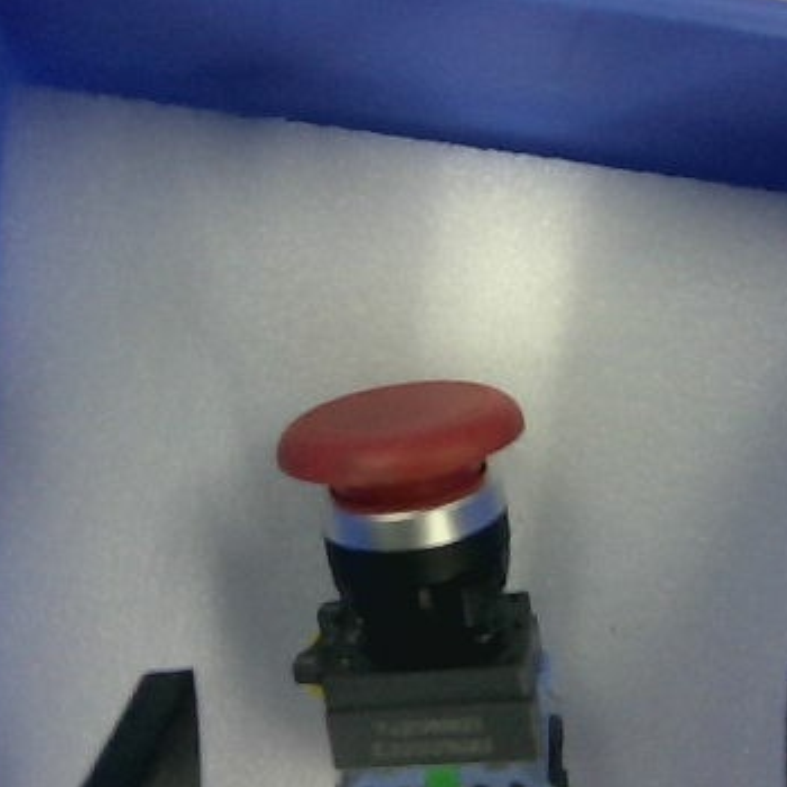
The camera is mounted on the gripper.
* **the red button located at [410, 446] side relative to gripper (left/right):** left
